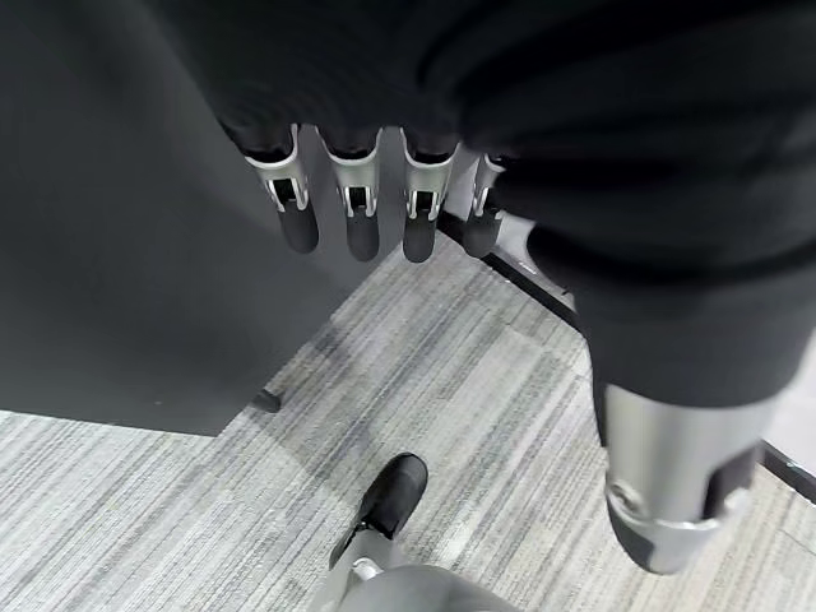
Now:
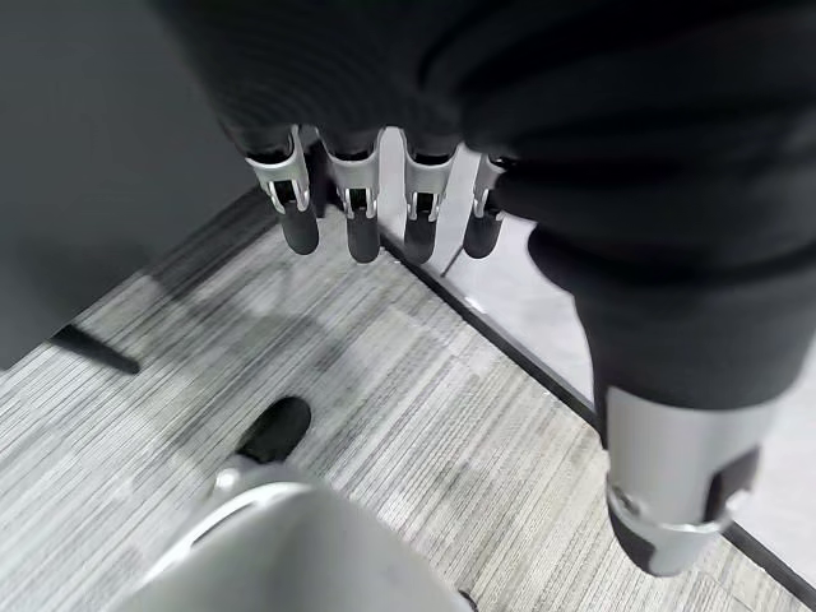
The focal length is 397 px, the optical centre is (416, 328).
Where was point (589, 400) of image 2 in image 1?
hidden
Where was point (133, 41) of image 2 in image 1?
hidden
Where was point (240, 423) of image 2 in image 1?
[377, 454]
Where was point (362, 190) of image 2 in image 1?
on the gripper
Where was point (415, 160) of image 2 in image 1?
on the gripper
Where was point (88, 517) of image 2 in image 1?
[249, 552]
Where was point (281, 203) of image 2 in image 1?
on the gripper
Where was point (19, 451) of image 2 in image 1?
[181, 490]
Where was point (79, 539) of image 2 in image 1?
[243, 575]
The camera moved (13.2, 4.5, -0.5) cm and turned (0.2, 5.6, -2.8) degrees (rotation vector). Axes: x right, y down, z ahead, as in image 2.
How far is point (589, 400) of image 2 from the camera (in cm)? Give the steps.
Match in image 1: hidden, so can't triangulate
Depth by eye ≈ 67.1 cm
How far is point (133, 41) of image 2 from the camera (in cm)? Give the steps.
Match in image 1: hidden, so can't triangulate
Depth by eye ≈ 22.9 cm
